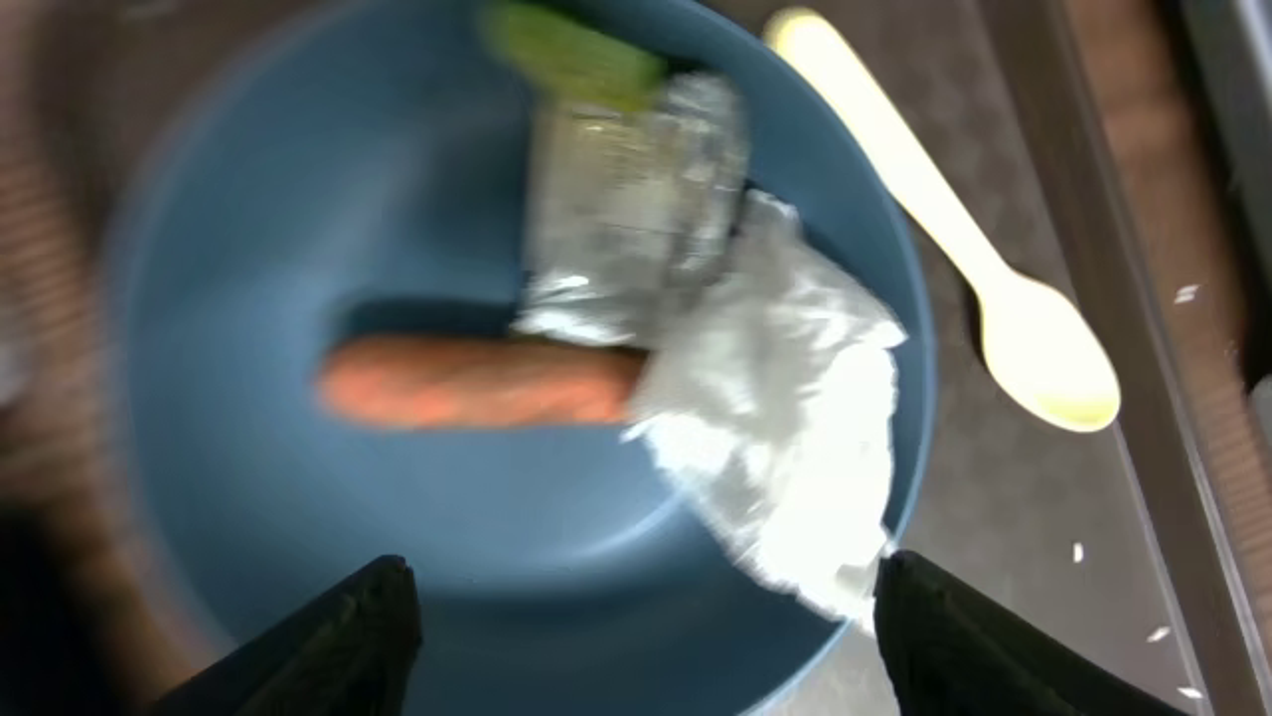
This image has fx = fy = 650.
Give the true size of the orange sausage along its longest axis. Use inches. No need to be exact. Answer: roughly 3 in
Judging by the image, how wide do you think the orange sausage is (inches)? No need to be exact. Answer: roughly 1 in
